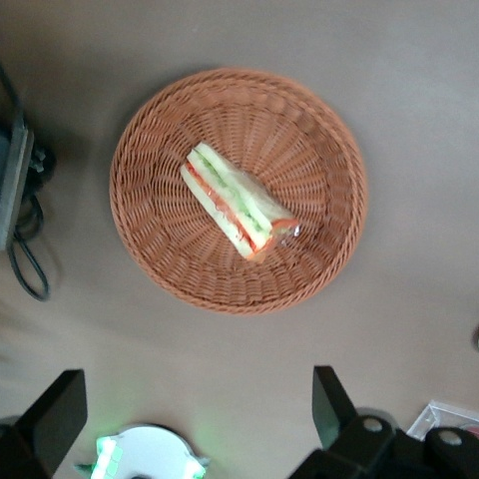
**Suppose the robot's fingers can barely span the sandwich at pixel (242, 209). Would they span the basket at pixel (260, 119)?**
No.

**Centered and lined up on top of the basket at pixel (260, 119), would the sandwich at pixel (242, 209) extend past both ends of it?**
No.

